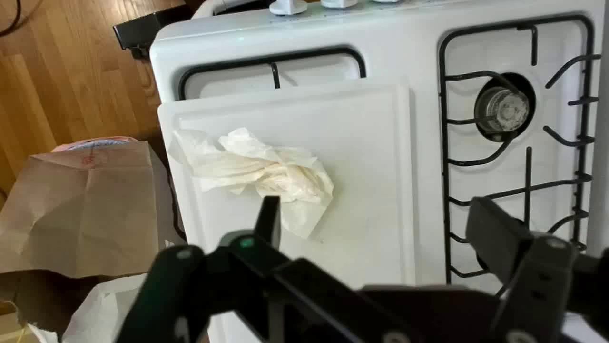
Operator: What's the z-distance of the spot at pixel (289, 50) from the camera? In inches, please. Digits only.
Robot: 15.9
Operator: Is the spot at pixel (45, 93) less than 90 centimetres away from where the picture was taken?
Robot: No.
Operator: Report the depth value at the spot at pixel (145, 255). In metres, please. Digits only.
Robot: 0.543
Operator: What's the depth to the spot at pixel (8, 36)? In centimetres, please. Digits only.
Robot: 118.5
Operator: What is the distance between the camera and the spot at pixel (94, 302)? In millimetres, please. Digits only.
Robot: 538
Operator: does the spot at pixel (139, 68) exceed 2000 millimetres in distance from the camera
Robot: No.
